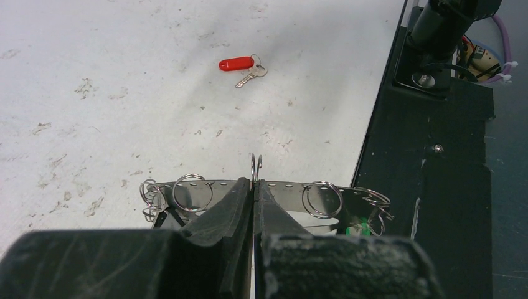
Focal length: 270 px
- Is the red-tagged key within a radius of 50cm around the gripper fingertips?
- Yes
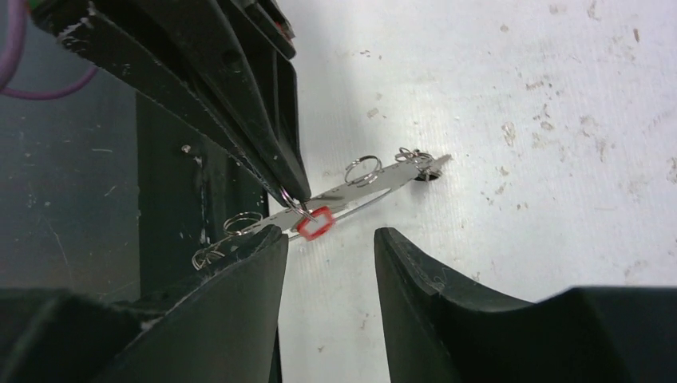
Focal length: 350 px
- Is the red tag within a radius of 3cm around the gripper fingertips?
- No
